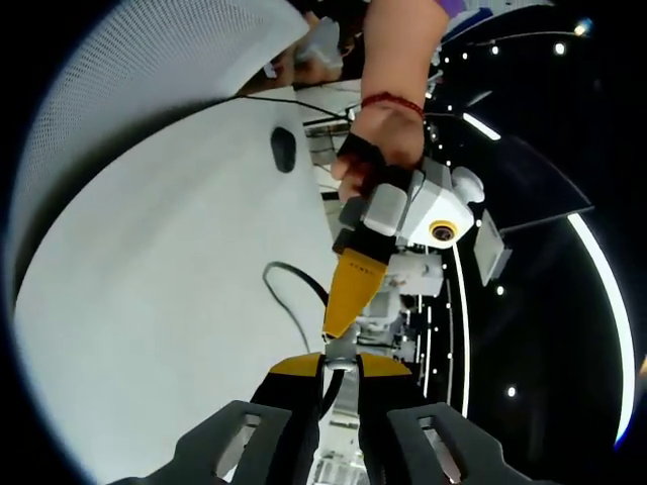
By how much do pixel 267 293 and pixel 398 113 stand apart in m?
0.374

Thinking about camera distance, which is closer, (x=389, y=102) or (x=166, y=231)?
(x=389, y=102)

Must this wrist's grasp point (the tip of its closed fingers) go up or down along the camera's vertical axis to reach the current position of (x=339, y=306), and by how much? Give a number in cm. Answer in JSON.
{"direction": "up", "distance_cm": 3.2}

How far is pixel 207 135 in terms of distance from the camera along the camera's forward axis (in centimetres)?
23.2

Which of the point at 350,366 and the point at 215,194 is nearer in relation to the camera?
the point at 350,366

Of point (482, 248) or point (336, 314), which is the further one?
point (482, 248)

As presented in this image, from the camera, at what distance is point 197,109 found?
0.706 feet

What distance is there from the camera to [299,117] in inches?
19.14

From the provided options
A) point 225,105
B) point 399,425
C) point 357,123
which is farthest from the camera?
point 225,105

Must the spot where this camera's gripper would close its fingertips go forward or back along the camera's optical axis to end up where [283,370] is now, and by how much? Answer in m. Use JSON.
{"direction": "back", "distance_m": 0.041}

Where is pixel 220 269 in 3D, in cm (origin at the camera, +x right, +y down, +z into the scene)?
(-16.6, 2.6, 28.6)

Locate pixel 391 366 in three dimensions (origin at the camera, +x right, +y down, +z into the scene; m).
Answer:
(0.028, 0.054, 0.088)

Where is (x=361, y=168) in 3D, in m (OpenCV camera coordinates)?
(0.027, -0.080, 0.193)

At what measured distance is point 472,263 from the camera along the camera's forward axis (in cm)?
375.0

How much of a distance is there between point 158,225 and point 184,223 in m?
0.040

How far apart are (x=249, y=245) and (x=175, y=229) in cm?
15.2

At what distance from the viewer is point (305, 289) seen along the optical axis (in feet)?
1.902

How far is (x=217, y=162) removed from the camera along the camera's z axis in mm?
261

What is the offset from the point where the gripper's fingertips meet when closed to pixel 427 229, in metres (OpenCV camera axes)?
(0.083, -0.082, 0.059)

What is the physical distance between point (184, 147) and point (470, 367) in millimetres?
4688

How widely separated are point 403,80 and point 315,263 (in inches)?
21.57

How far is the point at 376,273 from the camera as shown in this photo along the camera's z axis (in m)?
0.115

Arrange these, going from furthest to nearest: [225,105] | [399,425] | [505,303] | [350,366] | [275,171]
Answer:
[505,303] → [275,171] → [225,105] → [350,366] → [399,425]

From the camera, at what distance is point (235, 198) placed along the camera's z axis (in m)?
0.308

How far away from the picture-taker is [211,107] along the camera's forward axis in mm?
224

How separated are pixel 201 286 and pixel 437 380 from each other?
6138 millimetres

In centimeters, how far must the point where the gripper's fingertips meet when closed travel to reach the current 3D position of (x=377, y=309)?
281.8
